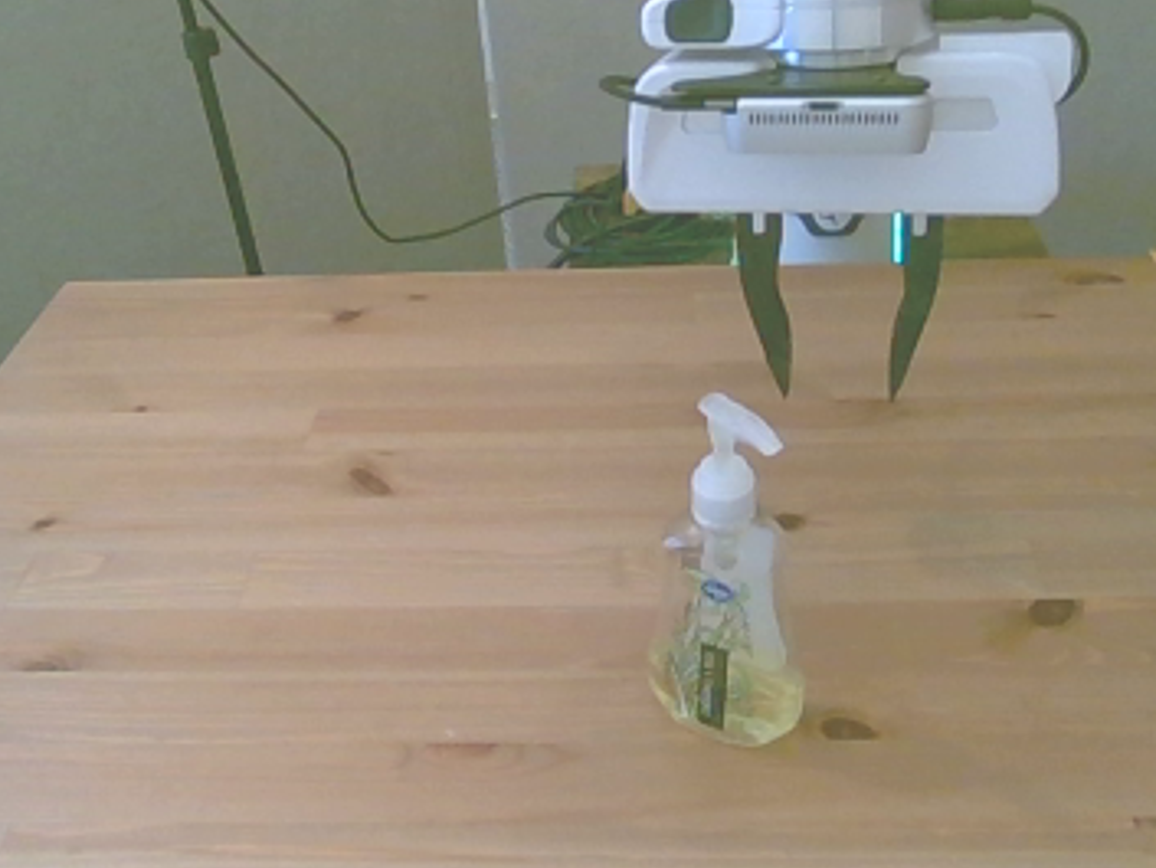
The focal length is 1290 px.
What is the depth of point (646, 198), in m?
0.61
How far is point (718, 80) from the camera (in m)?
0.58
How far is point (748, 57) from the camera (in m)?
0.57
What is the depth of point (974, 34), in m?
0.56
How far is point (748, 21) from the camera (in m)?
0.55
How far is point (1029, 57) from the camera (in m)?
0.55
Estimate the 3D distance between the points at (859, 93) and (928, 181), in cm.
5.0
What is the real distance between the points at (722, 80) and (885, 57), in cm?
7.2
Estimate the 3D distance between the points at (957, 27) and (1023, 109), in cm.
4.6
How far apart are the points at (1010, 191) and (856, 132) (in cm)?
7.3
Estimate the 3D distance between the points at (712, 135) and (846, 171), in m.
0.06
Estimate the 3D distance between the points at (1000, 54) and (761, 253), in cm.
14.1
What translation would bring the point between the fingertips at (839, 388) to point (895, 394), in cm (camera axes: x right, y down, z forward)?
2.4, 0.3, -1.8
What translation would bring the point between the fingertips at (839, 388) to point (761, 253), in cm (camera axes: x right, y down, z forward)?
-4.2, -6.5, -3.0
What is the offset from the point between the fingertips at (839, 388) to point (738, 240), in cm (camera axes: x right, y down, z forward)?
-5.3, -7.1, -3.0
